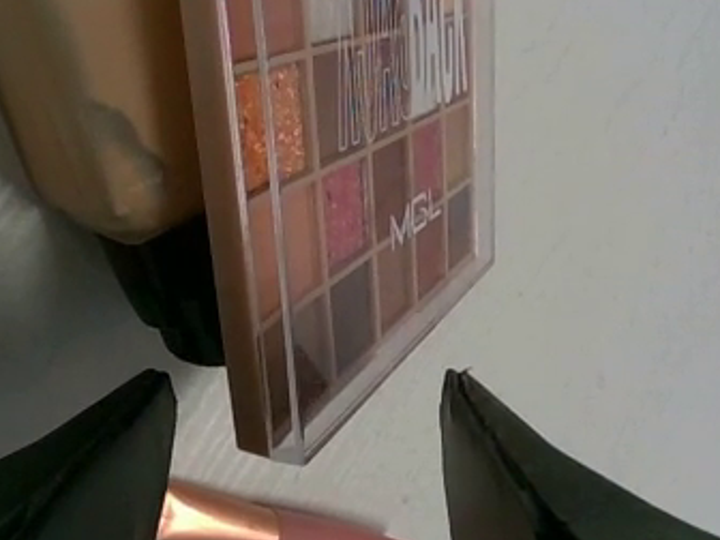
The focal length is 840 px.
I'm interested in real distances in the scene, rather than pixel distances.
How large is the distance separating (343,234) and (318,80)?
0.089ft

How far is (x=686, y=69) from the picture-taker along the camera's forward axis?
27.4 centimetres

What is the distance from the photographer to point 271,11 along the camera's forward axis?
4.74 inches

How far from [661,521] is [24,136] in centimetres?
10.8

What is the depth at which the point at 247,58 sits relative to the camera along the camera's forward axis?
11.7 cm

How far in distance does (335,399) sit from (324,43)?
0.197 feet

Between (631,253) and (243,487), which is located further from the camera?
(631,253)

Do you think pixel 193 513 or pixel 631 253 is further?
pixel 631 253

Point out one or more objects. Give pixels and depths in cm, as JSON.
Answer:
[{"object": "palette", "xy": [350, 93], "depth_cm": 14.3}]

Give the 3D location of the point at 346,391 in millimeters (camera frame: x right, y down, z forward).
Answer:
(-3, 22, 151)

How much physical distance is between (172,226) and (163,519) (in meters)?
0.070

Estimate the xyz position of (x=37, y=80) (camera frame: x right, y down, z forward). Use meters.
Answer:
(-0.047, -0.027, 0.121)

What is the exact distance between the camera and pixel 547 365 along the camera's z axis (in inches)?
10.20

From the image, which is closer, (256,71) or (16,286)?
(256,71)

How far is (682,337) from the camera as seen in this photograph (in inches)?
12.37

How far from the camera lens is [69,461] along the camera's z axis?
9.9 centimetres

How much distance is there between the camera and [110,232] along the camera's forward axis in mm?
129

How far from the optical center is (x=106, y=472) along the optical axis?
0.106 metres
